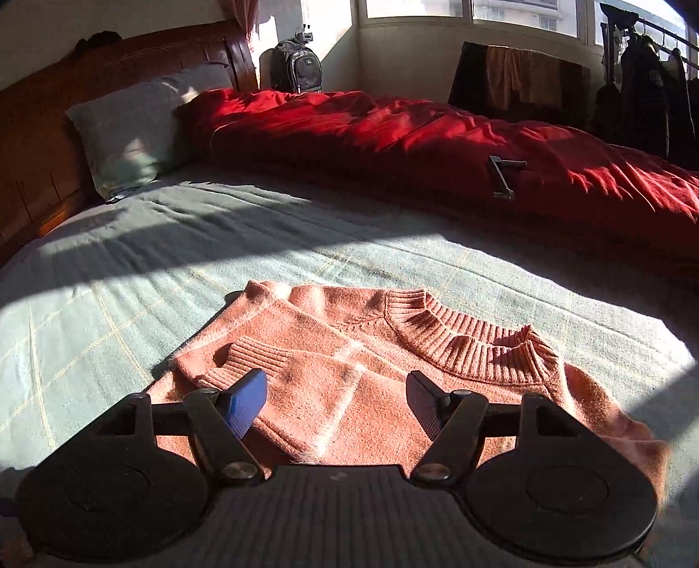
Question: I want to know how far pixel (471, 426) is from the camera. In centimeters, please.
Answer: 7.2 centimeters.

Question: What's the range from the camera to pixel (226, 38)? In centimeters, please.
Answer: 108.9 centimeters.

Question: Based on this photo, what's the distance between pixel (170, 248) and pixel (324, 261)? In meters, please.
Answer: 0.279 meters.

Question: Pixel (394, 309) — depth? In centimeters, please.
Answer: 34.5 centimeters.

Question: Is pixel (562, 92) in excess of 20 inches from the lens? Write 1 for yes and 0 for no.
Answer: 1

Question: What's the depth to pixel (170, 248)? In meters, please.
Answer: 0.501 meters.

